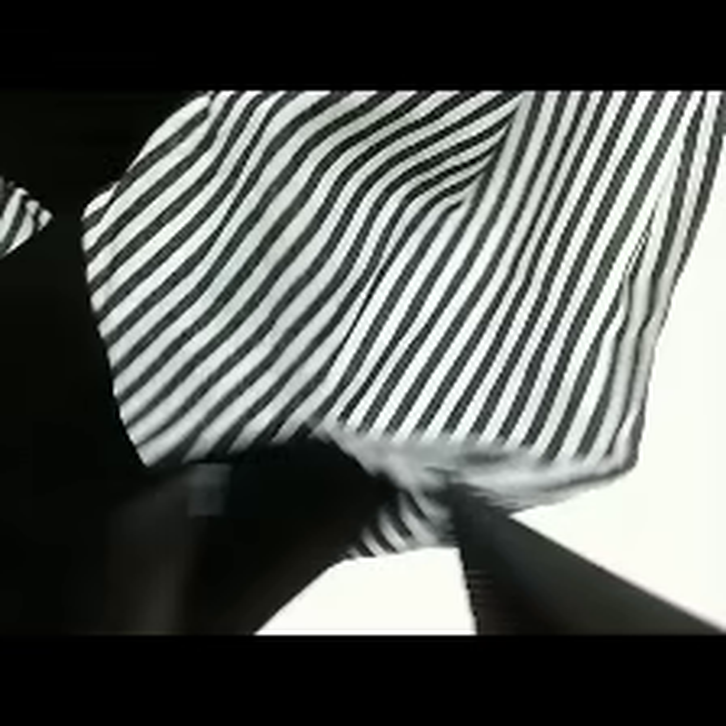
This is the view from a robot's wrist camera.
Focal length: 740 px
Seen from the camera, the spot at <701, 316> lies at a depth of 315 mm.
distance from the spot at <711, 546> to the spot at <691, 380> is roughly 71 mm
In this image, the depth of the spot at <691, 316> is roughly 315 mm.
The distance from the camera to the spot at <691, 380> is 317 mm.
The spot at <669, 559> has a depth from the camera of 320 mm.
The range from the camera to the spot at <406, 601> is 339 mm.
